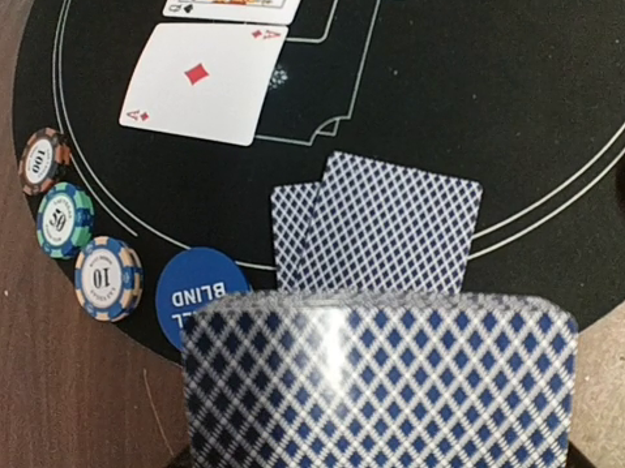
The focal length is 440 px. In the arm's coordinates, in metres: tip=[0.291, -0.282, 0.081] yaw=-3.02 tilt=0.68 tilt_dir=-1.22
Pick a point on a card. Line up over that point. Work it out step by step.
Card: at (202, 76)
Where the gripper would land: (380, 422)
Offset right in the picture ≈ -0.101 m
Offset up in the picture ≈ 0.133 m
Picture right, in the arm's axes = (cos(yaw), sin(yaw)) = (cos(-3.02), sin(-3.02)) = (-0.993, -0.121)
Picture up, in the arm's axes = (-sin(yaw), cos(yaw)) = (0.121, -0.993)
Move = offset right × picture right + offset up × picture up = -0.101 × (-0.993, -0.121) + 0.133 × (0.121, -0.993) = (0.116, -0.120) m
Goal = tip + move = (0.291, -0.282) + (0.116, -0.120) = (0.407, -0.402) m
Distance to move = √(0.116² + (-0.120)²) = 0.167 m
Lined up already (within 0.02 m)? 0.167 ≥ 0.02, so no
